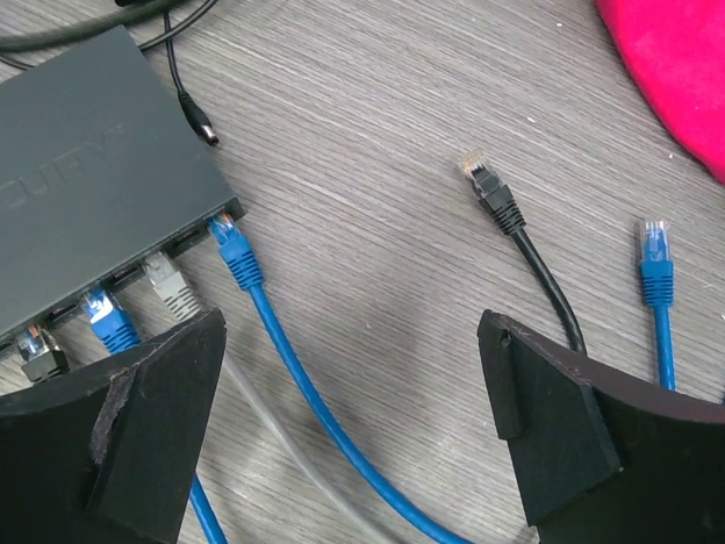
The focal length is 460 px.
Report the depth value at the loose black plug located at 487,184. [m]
It's roughly 0.21 m from the lens.
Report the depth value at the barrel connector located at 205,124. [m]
It's roughly 0.22 m from the lens.
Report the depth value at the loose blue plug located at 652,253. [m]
It's roughly 0.22 m from the lens.
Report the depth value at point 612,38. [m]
It's roughly 0.25 m from the lens.
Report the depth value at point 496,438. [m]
It's roughly 0.21 m from the lens.
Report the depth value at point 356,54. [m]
It's roughly 0.24 m from the lens.
